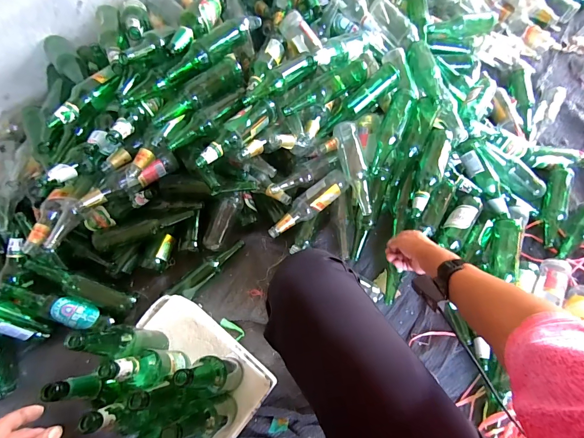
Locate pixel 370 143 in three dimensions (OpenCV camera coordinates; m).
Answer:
(0.232, -0.217, 0.910)

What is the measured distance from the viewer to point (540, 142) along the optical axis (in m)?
1.024

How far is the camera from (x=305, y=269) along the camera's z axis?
38.2 centimetres

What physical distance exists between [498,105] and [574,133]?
29.4cm

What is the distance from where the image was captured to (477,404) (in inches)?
27.96

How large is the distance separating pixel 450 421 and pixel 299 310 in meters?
0.248

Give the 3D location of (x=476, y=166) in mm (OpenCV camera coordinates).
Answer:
(534, -150, 883)

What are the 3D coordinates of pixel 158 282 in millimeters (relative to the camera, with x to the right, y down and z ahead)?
(-377, 183, 899)

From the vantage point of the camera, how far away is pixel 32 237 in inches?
30.32

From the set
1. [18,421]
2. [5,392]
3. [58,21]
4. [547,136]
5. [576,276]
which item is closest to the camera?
[18,421]

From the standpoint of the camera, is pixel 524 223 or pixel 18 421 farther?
pixel 524 223

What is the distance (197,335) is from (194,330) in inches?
0.52

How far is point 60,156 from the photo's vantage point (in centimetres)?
78.5

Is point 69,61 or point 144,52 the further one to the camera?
point 69,61

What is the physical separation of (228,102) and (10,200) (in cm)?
61.1

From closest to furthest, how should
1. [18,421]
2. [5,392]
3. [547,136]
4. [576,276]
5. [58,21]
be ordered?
1. [18,421]
2. [5,392]
3. [576,276]
4. [58,21]
5. [547,136]

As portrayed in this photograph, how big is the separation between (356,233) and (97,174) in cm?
70.2

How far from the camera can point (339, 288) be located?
0.382 meters

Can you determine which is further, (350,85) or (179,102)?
(350,85)

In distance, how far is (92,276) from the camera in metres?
0.862

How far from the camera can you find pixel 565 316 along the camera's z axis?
0.332 meters

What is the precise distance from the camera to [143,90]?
0.773m

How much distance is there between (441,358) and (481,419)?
0.155 meters
